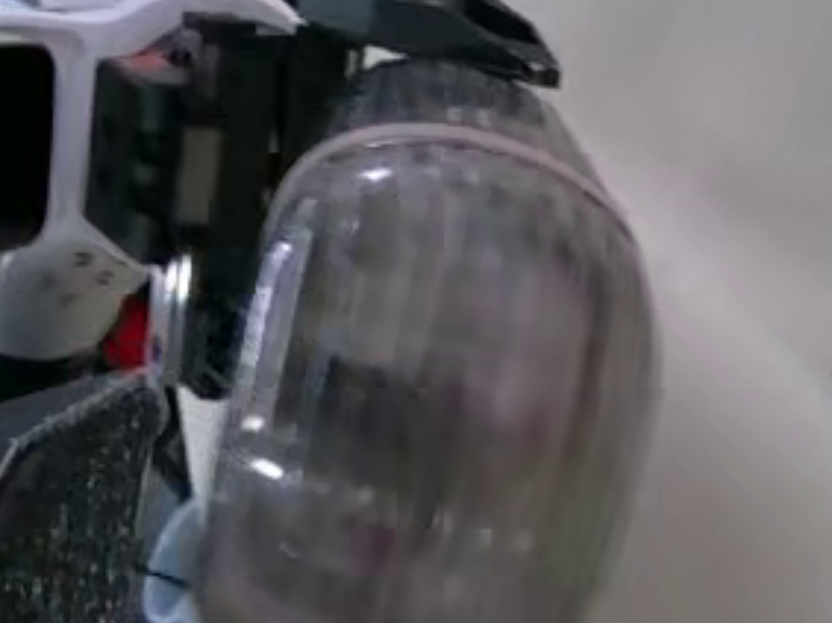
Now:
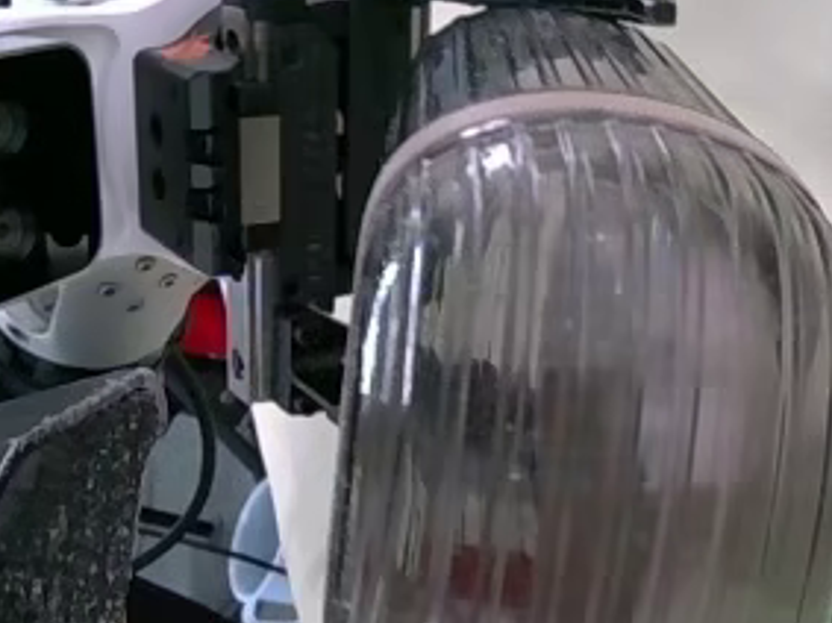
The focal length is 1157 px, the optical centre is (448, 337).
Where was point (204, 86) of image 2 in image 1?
[156, 96]
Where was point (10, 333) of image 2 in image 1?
out of view
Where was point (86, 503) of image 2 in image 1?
on the gripper
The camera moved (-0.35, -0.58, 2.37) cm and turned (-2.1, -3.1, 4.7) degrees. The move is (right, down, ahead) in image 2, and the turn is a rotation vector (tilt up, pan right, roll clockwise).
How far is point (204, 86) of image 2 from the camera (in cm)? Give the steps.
Same point in image 1: (156, 96)
Lens distortion: small
Without the rotation = (156, 96) rotated by (2.1, 3.1, -4.7) degrees = (199, 77)
Shift in y = 77 - 86 = -9 px, too small to triangulate
Estimated depth: about 19.3 cm
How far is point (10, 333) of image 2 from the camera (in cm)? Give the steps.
Same point in image 1: out of view, so can't triangulate
Estimated depth: about 35.4 cm
